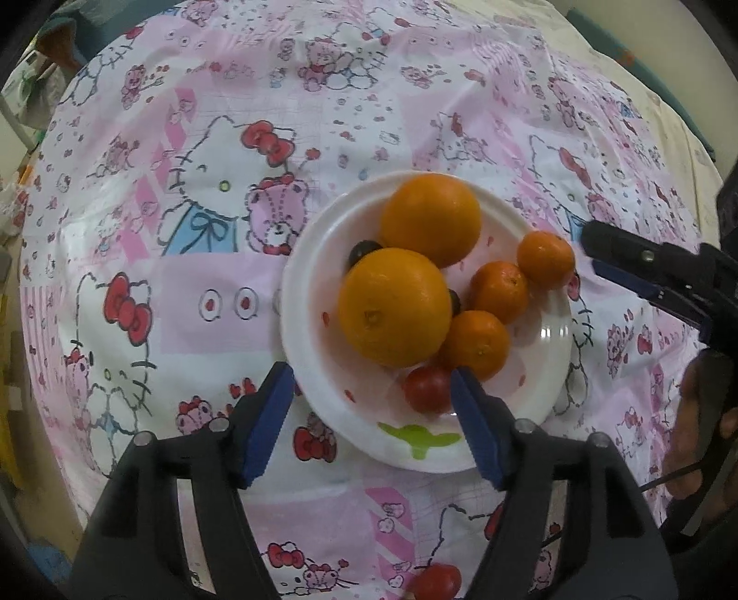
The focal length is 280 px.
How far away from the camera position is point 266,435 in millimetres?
81

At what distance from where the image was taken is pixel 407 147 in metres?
0.200

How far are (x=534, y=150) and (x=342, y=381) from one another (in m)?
0.302

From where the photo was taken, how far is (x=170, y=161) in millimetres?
162

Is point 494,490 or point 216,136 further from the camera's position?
point 216,136

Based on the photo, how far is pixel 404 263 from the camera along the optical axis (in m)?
0.134

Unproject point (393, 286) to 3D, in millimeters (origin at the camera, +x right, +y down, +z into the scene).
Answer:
(11, -5, 131)

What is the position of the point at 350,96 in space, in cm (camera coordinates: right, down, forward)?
(-1.9, -18.6, 21.7)

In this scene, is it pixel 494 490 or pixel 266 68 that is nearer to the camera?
pixel 494 490

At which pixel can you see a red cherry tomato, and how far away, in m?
(428, 387), 0.149 m

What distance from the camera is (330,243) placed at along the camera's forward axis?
173mm

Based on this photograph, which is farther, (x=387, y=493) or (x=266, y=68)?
(x=266, y=68)

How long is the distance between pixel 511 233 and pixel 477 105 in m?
0.156

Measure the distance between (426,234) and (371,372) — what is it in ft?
0.285

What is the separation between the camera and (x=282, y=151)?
0.608 feet

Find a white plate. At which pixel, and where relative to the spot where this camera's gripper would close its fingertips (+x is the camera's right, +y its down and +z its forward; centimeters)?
[313, 276], offset (-3.3, -4.6, 3.5)

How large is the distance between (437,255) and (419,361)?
61mm

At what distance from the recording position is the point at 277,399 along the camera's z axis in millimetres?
96

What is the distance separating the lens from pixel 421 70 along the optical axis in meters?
0.242
